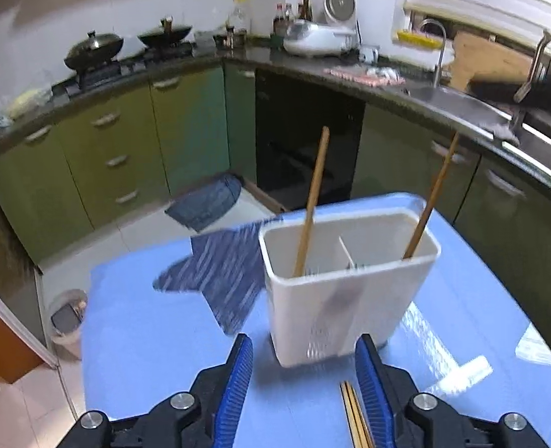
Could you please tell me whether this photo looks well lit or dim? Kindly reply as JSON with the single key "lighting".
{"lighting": "well lit"}

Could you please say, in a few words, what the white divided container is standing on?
The blue tabletop.

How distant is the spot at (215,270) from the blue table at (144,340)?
140 mm

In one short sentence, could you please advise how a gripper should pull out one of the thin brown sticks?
Please grip the stick gently near its upper end and lift it straight along its length so the container doesn't tip.

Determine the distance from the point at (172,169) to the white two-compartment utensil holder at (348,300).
1574 mm

